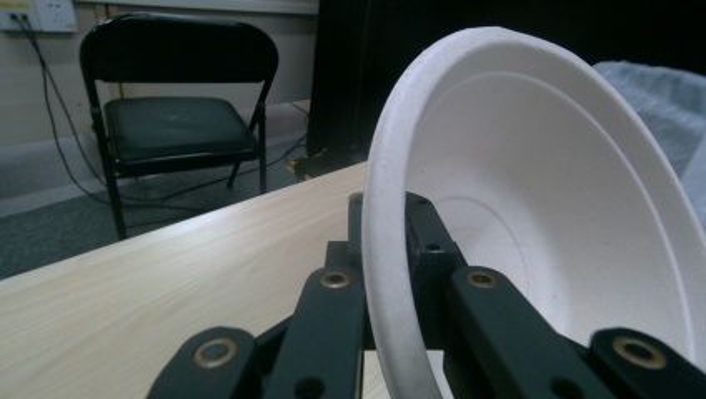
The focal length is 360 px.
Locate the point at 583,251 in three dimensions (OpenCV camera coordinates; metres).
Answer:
(0.114, 0.026, 0.178)

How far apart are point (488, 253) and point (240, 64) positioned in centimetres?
93.1

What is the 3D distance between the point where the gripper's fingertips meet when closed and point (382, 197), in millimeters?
37

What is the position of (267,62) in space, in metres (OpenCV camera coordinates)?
(-0.232, -0.372, 0.974)

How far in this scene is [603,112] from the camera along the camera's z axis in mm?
168

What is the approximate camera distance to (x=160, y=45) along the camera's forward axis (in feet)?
2.682

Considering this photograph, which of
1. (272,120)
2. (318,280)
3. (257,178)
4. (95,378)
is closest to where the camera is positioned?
(318,280)

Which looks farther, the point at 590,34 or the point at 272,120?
the point at 272,120

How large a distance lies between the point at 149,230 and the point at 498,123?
4.460 feet

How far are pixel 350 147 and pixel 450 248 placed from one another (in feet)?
5.866

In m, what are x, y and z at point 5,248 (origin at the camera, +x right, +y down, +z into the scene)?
(-1.082, 0.152, 1.119)

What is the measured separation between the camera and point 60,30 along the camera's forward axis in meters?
1.093

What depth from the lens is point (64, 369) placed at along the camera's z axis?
0.277m

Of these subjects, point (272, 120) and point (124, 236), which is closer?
point (124, 236)

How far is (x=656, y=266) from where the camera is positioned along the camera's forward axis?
16.4 centimetres

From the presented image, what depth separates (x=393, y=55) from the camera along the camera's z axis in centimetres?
155.4

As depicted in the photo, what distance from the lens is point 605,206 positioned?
0.175 m

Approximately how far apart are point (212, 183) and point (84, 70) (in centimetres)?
79.8

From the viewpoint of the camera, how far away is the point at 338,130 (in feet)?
5.724

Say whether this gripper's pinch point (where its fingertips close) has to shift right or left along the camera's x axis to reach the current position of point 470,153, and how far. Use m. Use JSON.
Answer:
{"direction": "right", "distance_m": 0.045}

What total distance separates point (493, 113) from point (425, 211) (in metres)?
0.092

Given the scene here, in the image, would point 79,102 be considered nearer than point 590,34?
No

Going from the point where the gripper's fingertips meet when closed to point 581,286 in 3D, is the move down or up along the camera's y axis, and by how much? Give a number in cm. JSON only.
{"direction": "down", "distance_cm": 3.5}

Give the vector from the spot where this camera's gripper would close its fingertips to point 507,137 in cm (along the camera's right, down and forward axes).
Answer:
(6.3, -3.7, 5.8)

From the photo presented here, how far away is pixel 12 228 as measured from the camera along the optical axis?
118.5 centimetres

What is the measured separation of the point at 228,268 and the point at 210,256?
0.088ft

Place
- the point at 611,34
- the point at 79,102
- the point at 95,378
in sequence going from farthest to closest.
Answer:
the point at 79,102
the point at 611,34
the point at 95,378
